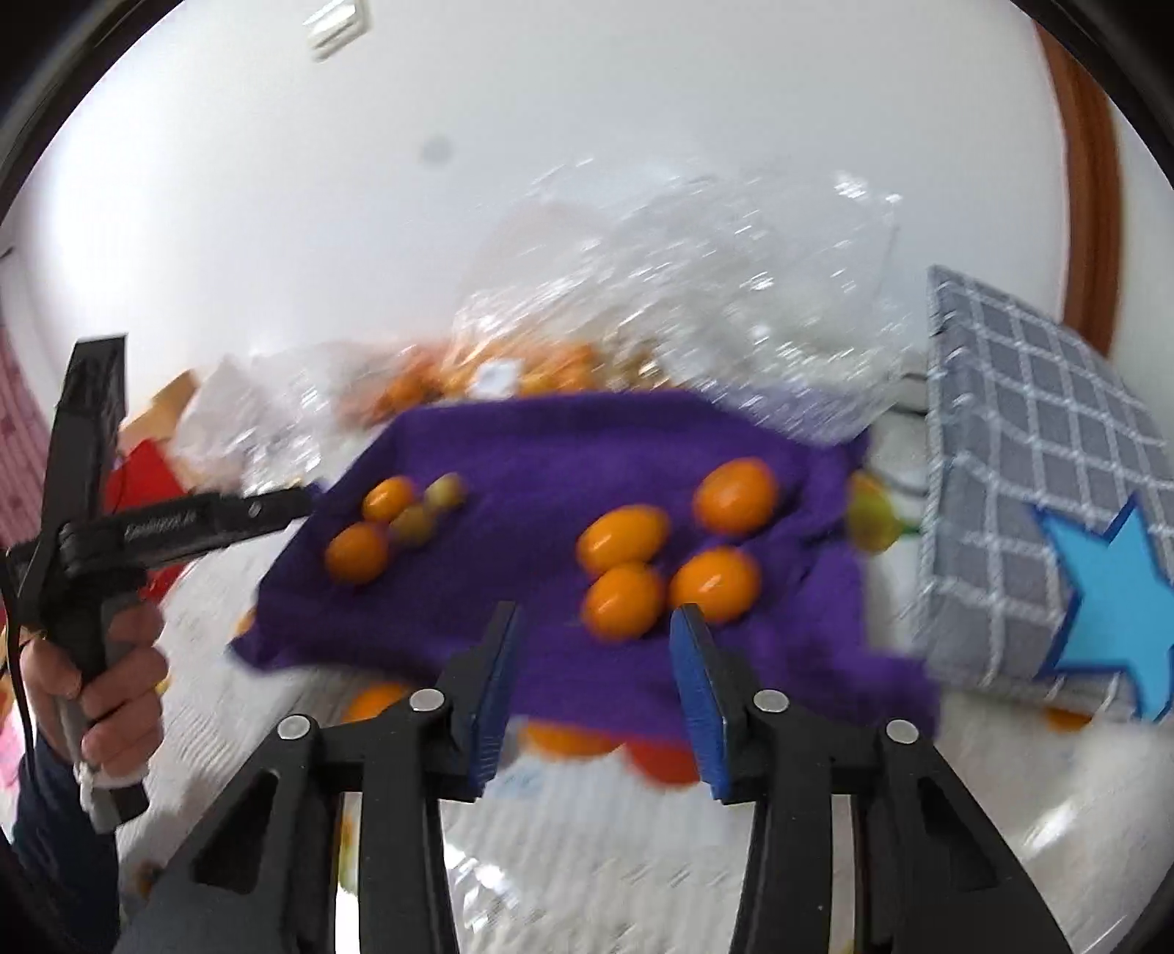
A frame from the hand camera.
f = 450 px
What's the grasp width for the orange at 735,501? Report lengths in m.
about 0.046 m
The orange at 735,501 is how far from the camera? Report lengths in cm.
about 21.6 cm
